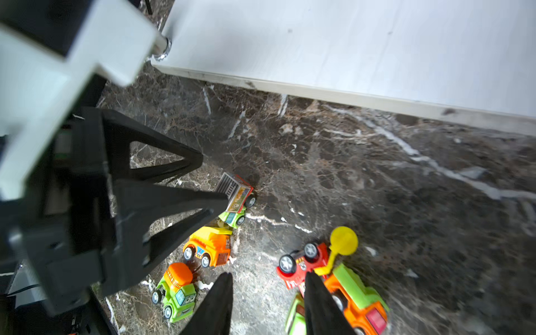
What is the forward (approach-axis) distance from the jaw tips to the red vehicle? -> about 0.044 metres
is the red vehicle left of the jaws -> no
